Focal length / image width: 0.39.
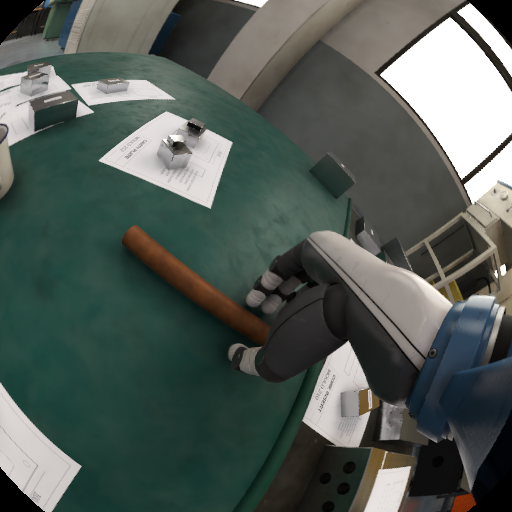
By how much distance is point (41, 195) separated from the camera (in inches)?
5.64

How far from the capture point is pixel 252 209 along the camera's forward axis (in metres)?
0.374

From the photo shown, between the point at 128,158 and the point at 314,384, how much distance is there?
17.90 inches

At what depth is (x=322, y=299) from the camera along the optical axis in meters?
0.099

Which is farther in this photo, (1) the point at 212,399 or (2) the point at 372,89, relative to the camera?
(2) the point at 372,89

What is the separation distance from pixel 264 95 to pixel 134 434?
205.4cm

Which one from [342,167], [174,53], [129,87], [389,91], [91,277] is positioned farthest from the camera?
[174,53]

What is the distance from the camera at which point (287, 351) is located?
10.6cm

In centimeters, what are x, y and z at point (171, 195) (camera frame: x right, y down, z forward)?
(-12.9, -9.2, 27.7)

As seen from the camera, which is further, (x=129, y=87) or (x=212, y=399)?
(x=129, y=87)

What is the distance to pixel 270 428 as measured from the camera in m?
0.179

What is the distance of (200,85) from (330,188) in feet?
2.606

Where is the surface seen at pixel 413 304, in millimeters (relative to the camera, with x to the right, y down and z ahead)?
(62, 19, 60)

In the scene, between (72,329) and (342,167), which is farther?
(342,167)

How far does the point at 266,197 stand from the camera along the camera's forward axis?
1.404 ft

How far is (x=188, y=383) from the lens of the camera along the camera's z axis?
0.166 metres

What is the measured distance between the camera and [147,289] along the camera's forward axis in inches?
7.60

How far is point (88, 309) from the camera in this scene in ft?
0.469

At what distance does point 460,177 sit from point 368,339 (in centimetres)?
215.8

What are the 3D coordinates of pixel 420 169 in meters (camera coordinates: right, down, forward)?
(1.409, -0.741, 1.189)

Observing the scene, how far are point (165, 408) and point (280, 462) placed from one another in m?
0.152

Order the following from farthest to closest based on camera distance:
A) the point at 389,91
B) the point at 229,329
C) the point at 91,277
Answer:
the point at 389,91, the point at 229,329, the point at 91,277

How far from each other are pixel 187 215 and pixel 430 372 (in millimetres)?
301
